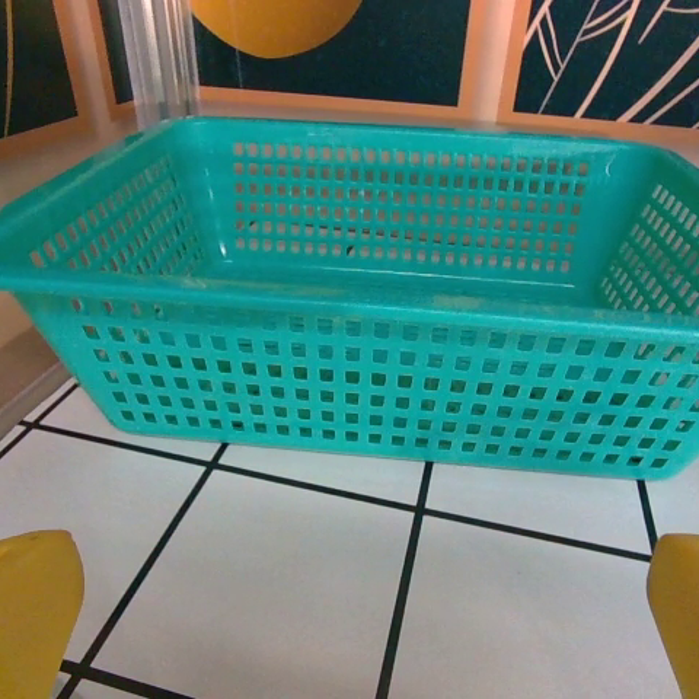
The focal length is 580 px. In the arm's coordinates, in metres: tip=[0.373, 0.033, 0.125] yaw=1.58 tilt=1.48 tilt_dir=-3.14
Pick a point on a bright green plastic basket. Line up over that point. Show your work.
Bright green plastic basket: at (664, 335)
Where the gripper would land: below the picture
Gap right in the picture ≈ 0.099 m
Gap up in the picture ≈ 0.100 m
Picture right, in the arm's axes = (cos(yaw), sin(yaw)) = (cos(1.58), sin(1.58)) = (-0.009, 1.000)
Picture up, in the arm's axes = (-sin(yaw), cos(yaw)) = (-1.000, -0.009)
Move = gap right × picture right + gap up × picture up = 0.099 × (-0.009, 1.000) + 0.100 × (-1.000, -0.009) = (-0.101, 0.098) m
Goal = tip + move = (0.373, 0.033) + (-0.101, 0.098) = (0.272, 0.131) m
Length of the move = √((-0.101)² + 0.098²) = 0.141 m
Already lined up (within 0.02 m)? 0.141 ≥ 0.02, so no
